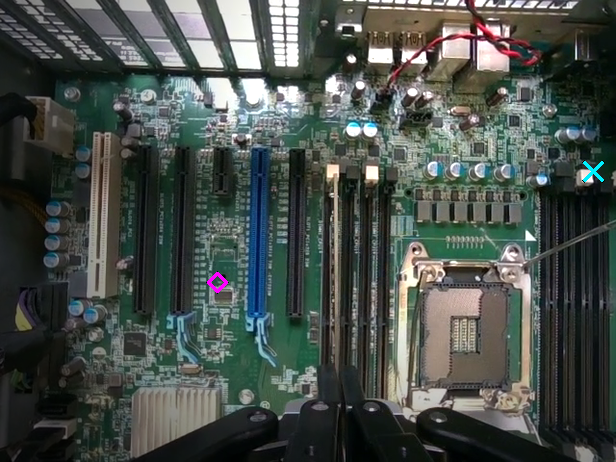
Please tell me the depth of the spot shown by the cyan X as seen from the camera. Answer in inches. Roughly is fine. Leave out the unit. 8
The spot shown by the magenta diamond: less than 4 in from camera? No
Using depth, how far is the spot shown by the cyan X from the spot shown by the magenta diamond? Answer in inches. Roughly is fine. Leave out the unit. 9
